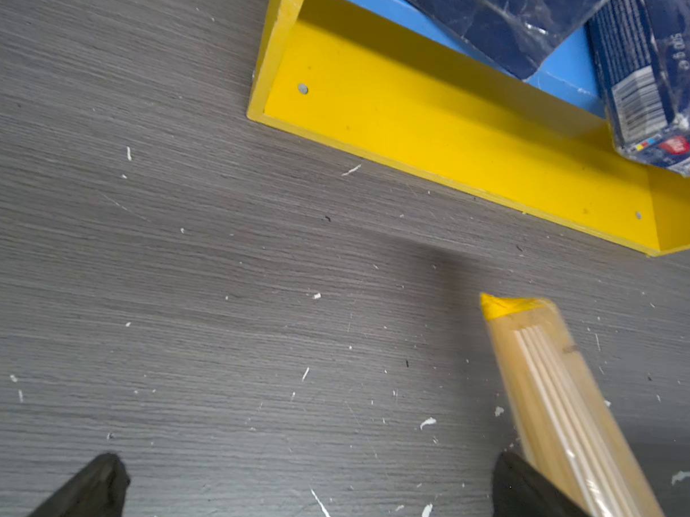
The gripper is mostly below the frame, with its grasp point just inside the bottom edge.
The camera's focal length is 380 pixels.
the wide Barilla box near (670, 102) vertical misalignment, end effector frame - Up 66 mm
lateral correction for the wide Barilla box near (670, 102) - Right
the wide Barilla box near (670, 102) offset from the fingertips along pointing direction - 167 mm
